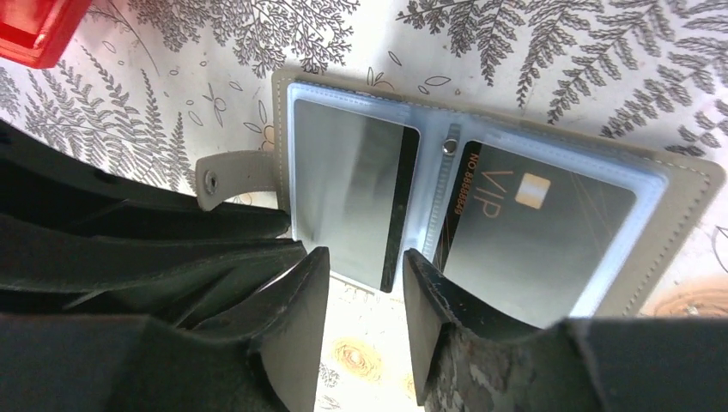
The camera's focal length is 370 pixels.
To bring the gold chip @ (532, 190) within the gripper's grasp, should the gripper travel toward the camera image's right side? Yes.
Would a sideways shift to the camera's right take the gripper away from or toward the gold chip @ (532, 190)? Toward.
